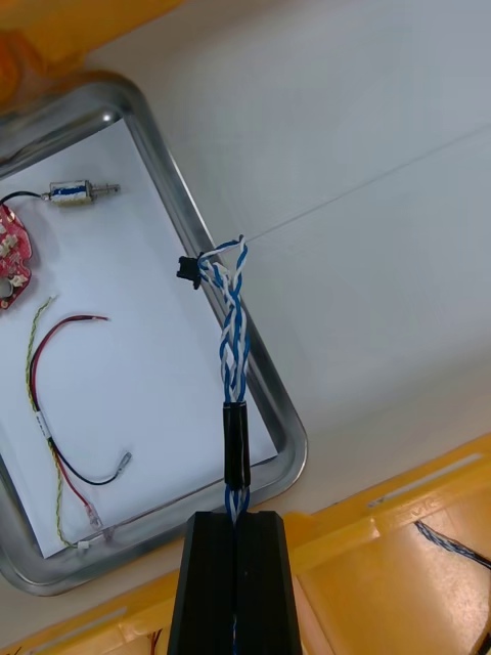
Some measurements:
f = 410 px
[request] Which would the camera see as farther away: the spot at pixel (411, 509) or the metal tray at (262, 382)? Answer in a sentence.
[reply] Between the spot at pixel (411, 509) and the metal tray at (262, 382), the greater distance from the camera belongs to the metal tray at (262, 382).
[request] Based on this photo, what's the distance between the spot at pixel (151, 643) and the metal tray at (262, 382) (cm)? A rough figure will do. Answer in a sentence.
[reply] The distance of the spot at pixel (151, 643) from the metal tray at (262, 382) is about 24 centimeters.
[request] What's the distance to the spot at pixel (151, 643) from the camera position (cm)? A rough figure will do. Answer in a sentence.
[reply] The spot at pixel (151, 643) is at a depth of 33 centimeters.
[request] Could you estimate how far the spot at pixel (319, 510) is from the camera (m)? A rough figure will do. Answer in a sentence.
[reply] The spot at pixel (319, 510) is at a depth of 0.33 meters.
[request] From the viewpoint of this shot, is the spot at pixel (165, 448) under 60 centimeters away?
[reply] yes
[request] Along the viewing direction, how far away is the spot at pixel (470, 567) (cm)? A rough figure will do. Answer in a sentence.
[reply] The spot at pixel (470, 567) is at a depth of 33 centimeters.
